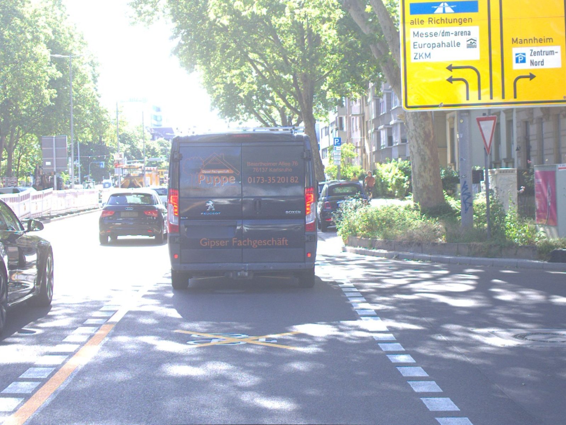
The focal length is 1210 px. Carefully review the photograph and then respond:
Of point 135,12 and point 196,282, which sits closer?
point 196,282

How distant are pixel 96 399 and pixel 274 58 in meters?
53.9

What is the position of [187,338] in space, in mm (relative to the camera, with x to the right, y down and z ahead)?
(-945, 1230, 11960)

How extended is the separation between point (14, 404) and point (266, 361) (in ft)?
9.19

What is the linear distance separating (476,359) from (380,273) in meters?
9.18

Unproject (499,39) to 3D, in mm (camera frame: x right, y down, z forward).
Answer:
(4299, -3421, 24178)

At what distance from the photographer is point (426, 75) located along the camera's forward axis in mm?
24372

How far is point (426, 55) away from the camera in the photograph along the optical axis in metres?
24.3

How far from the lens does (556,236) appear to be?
23.4 m

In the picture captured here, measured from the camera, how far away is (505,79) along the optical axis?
24160 millimetres

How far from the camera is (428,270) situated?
20.4 m

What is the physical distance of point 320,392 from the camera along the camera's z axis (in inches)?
354

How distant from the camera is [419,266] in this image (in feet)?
70.0

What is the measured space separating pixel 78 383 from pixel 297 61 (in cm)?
5169

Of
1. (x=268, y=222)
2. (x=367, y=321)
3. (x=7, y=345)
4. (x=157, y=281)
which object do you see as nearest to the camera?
(x=7, y=345)

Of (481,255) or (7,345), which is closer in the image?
(7,345)

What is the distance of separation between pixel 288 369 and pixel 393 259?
562 inches

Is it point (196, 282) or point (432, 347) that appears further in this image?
point (196, 282)

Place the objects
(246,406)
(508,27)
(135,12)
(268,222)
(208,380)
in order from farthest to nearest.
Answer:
(135,12)
(508,27)
(268,222)
(208,380)
(246,406)

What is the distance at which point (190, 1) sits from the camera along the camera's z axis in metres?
60.7

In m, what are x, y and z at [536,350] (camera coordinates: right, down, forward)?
(2.32, 1.25, 11.16)

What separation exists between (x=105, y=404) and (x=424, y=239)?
1626cm

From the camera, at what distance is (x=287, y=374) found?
981 cm
